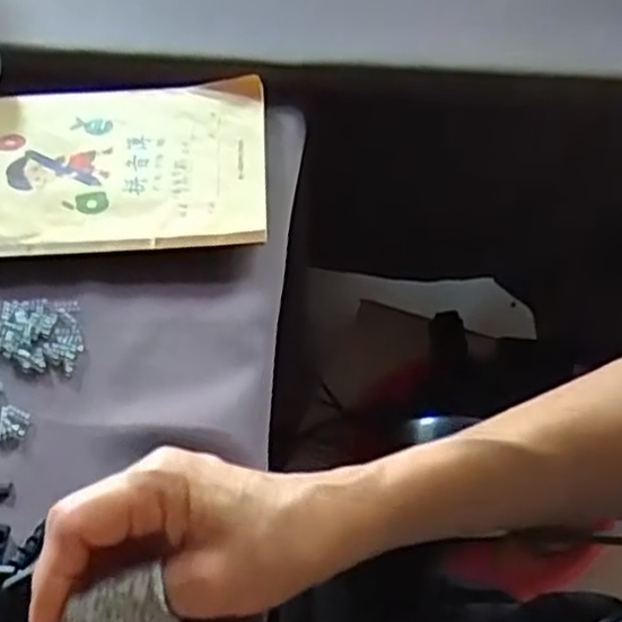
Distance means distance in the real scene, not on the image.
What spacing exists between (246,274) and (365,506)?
17.4 cm

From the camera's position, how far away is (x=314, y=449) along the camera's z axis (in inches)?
30.97

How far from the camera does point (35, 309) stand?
437mm

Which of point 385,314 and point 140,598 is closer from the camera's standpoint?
point 140,598

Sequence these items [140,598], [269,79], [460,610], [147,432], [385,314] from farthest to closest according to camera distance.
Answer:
[385,314], [269,79], [460,610], [147,432], [140,598]

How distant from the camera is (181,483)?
0.301 meters

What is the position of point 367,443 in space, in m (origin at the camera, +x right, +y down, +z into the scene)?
(0.053, 0.126, 0.792)

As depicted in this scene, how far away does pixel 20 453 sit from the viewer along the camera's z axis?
38.7 cm

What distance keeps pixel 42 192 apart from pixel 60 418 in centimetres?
15.7

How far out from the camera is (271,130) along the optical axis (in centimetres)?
54.7

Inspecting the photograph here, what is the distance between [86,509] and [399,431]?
1.733 ft

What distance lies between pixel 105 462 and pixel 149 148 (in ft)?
0.711

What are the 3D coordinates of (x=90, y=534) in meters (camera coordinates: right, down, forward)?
(-0.081, 0.082, 0.297)

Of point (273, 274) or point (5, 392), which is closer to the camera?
point (5, 392)

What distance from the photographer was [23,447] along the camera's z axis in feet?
1.277

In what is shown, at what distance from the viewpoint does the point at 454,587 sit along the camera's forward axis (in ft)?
1.495

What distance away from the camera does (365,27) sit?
67.3 centimetres

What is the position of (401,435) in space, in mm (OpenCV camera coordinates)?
(86, 121, 808)

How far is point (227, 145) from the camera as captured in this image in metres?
0.515

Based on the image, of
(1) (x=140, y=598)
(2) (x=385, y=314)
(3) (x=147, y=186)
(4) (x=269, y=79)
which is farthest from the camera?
(2) (x=385, y=314)

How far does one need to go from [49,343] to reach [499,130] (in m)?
0.344

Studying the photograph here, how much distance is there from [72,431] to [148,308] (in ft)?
0.278
